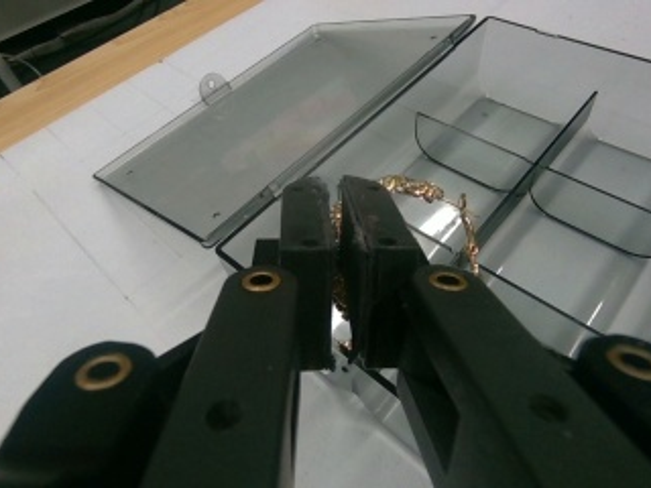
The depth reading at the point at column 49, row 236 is 0.219 meters.
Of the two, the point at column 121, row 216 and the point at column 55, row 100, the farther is the point at column 55, row 100.
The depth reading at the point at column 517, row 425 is 0.049 meters.
